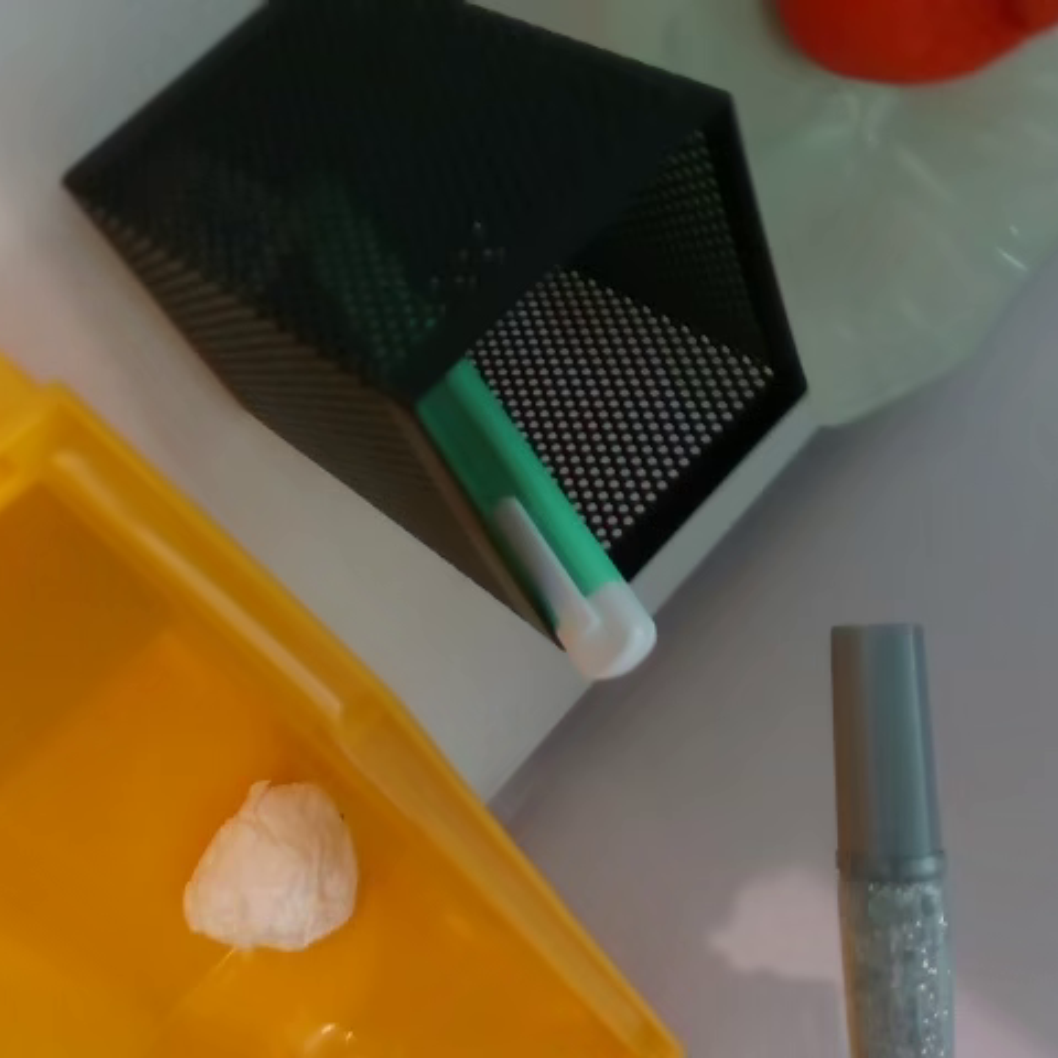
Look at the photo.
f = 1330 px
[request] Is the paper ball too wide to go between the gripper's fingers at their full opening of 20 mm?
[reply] Yes.
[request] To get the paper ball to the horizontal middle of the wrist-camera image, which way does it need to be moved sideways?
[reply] right
